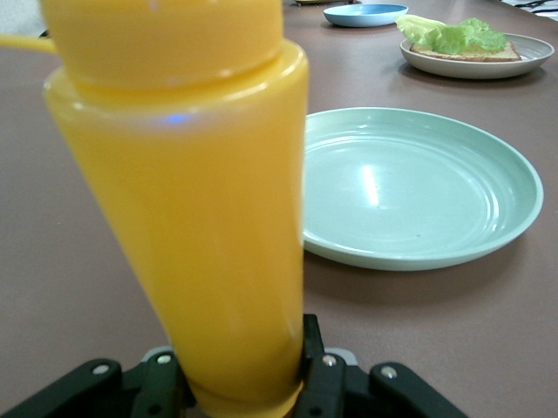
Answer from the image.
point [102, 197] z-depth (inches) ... 2.9
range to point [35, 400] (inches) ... 3.8
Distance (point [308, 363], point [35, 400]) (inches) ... 3.3
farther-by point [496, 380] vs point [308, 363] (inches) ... 1.0
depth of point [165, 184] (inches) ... 2.6
